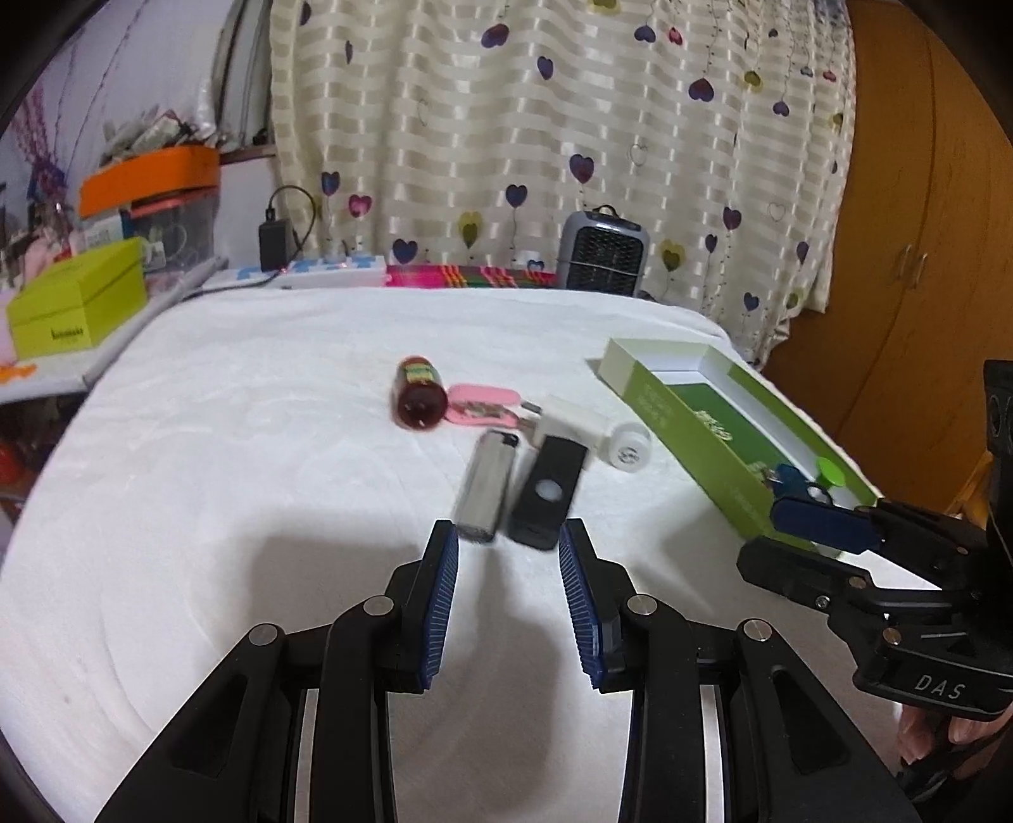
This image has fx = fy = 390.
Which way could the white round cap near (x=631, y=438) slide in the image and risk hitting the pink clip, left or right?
left
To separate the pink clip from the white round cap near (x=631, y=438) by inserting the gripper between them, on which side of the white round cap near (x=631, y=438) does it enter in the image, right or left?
left
